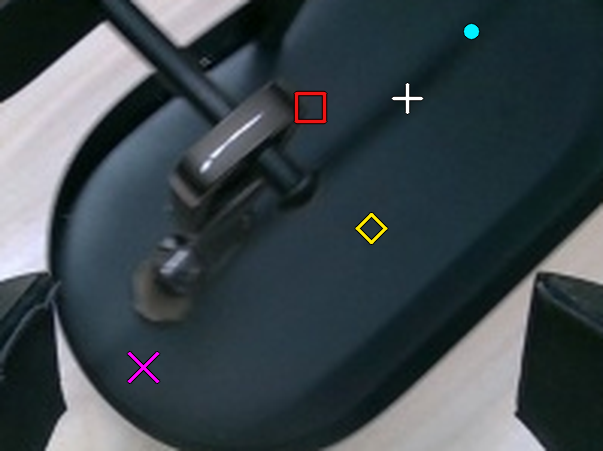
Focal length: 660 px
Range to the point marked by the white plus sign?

30.0cm

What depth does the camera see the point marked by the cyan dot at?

31.2cm

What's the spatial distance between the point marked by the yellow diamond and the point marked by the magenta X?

11.1cm

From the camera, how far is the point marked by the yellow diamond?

28.6cm

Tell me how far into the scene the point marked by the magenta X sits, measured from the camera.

25.2cm

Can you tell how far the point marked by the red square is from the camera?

28.8cm

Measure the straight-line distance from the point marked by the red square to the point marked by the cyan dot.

8.4cm

